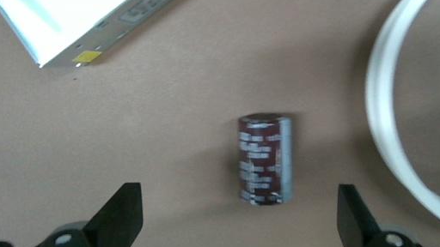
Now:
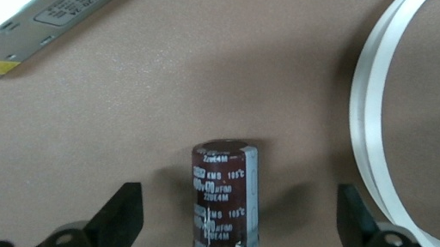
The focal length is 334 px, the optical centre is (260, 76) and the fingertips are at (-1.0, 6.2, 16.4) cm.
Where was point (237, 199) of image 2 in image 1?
[275, 157]
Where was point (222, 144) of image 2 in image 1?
[261, 115]
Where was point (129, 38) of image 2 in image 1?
[185, 31]
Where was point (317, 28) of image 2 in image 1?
[339, 21]
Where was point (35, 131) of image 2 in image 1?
[114, 106]
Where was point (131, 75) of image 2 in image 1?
[188, 61]
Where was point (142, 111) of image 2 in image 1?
[196, 90]
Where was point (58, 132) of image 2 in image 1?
[131, 107]
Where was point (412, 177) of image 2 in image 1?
[421, 146]
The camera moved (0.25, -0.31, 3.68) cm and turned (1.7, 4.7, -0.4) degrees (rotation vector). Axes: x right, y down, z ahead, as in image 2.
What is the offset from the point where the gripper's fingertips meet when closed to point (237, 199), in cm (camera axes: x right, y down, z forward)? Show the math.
In image 1: (275, 157)
Lens distortion: small
Without the rotation = (275, 157) rotated by (-1.7, -4.7, 0.4) degrees = (247, 168)
Parallax in y = 168 - 199 = -31 px
Pixels from centre = 168 - 76 = 92 px
Depth = (focal length * move down - pixels from centre * move ahead) / parallax = (334 * (-0.31) - 92 * 3.68) / (-31) = (-103.54 - 338.56) / (-31) = -442.1 / (-31) = 14.3 cm
Right of the camera = (x - centre x) * depth / focal length = (237 - 260) * 14.3 / 334 = -1.0 cm
Down from the camera = (y - centre y) * depth / focal length = (199 - 76) * 14.3 / 334 = 5.3 cm
Offset = (right, down, depth) - fingertips = (-1.0, 5.3, 14.3) - (-1.0, 6.2, 16.4) = (0.0, -0.9, -2.1) cm
Would closing now pinch that exact spot? maybe
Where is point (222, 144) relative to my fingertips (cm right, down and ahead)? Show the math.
In image 1: (261, 115)
Lens distortion: small
Without the rotation = (261, 115) rotated by (-1.7, -4.7, 0.4) degrees = (233, 125)
Parallax in y = 125 - 144 = -19 px
Pixels from centre = 125 - 76 = 49 px
Depth = (focal length * move down - pixels from centre * move ahead) / parallax = (334 * (-0.31) - 49 * 3.68) / (-19) = (-103.54 - 180.32) / (-19) = -283.86 / (-19) = 14.9 cm
Right of the camera = (x - centre x) * depth / focal length = (222 - 260) * 14.9 / 334 = -1.7 cm
Down from the camera = (y - centre y) * depth / focal length = (144 - 76) * 14.9 / 334 = 3.0 cm
Offset = (right, down, depth) - fingertips = (-1.7, 3.0, 14.9) - (-1.0, 6.2, 16.4) = (-0.7, -3.2, -1.5) cm
Would closing now pinch that exact spot? no
